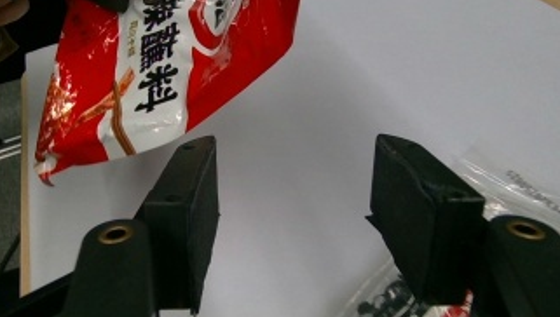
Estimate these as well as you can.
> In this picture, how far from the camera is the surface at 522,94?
311 millimeters
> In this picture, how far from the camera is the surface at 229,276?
235 millimeters
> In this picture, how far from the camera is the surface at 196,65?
186 millimeters
